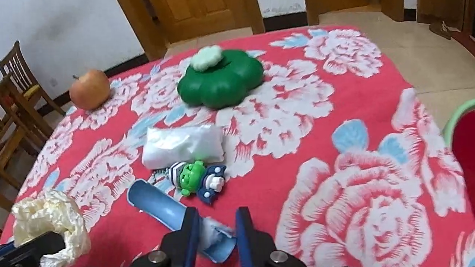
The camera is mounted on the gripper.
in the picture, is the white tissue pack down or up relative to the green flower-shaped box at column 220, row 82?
Down

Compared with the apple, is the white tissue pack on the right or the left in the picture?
Right

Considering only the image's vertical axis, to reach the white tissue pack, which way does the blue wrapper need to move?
Up

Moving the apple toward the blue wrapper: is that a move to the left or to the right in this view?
Right

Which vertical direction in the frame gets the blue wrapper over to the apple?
Up

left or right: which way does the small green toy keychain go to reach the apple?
Left

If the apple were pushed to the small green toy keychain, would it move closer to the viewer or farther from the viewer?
Closer

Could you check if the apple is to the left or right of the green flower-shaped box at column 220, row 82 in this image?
Left

